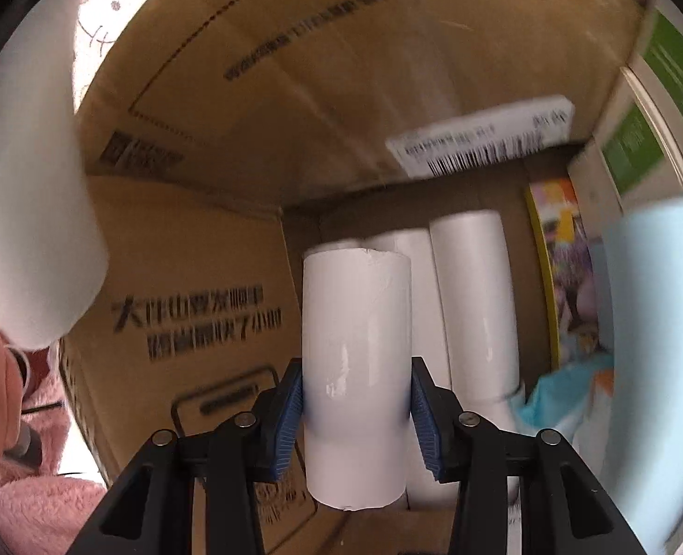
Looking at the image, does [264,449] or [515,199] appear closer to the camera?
[264,449]

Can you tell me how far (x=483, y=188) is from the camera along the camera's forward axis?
0.400ft

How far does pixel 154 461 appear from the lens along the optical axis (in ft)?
0.173

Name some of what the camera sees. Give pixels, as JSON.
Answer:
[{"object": "brown cardboard box", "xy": [203, 310]}]

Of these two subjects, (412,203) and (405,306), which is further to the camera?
(412,203)

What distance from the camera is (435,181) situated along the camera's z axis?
0.448 feet

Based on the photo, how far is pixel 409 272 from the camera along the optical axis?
106 mm

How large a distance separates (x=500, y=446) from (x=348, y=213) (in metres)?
0.147

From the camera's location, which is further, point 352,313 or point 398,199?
point 398,199

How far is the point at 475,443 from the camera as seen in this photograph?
0.203 feet

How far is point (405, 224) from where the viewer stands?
0.494 ft

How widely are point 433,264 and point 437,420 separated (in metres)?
0.075

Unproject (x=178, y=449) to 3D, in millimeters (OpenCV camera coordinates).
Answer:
(-48, 49, 62)

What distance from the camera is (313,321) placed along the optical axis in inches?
4.04

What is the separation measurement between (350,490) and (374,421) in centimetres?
3.2

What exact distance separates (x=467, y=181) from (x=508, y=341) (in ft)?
0.260

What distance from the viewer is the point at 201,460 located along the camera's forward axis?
0.062 m

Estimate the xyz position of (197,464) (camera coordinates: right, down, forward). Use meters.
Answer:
(-0.042, 0.053, 0.061)
